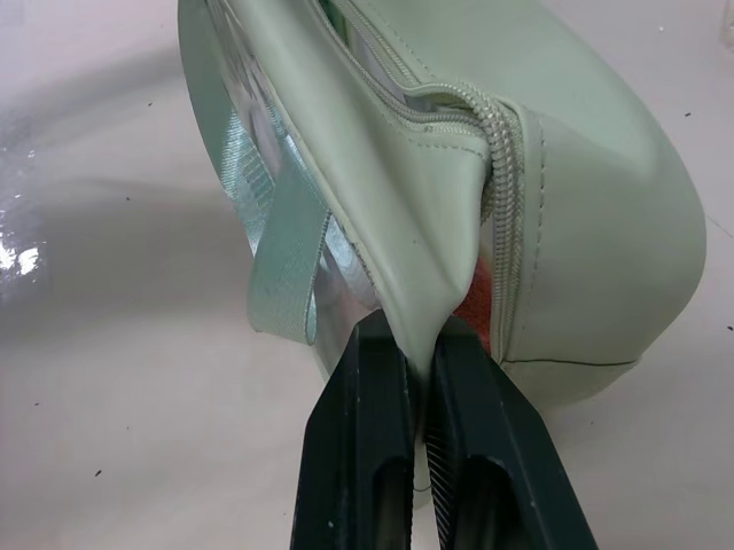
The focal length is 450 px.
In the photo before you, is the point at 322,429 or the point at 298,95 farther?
the point at 298,95

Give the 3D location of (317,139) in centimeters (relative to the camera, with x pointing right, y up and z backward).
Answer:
(-0.8, 2.5, -8.2)

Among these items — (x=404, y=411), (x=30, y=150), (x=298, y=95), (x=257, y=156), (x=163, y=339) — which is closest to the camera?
(x=404, y=411)

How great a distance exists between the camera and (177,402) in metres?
0.21

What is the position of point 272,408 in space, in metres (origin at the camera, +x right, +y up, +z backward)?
(-0.041, -0.061, -0.205)

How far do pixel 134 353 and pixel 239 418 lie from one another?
0.07 m

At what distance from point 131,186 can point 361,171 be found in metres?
0.26

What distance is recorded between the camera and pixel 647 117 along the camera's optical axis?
9.8 centimetres

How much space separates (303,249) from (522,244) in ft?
0.20

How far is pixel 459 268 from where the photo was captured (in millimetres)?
78

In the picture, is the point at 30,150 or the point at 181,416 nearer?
the point at 181,416

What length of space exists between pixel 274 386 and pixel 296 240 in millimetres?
107

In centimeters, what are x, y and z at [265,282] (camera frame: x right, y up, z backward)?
(-3.0, -0.2, -13.9)

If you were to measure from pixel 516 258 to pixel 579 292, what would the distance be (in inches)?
0.77

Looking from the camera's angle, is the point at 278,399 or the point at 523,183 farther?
the point at 278,399

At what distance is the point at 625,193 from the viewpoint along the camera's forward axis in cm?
8.8

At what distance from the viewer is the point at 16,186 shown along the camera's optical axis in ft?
0.97

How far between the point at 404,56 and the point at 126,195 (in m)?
0.25

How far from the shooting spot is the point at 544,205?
3.22 inches

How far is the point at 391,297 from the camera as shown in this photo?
73 mm

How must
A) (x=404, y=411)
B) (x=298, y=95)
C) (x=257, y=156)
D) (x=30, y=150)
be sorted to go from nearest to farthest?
(x=404, y=411)
(x=298, y=95)
(x=257, y=156)
(x=30, y=150)

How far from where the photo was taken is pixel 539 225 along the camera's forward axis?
0.273 ft

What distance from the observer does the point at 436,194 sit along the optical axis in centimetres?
8.2
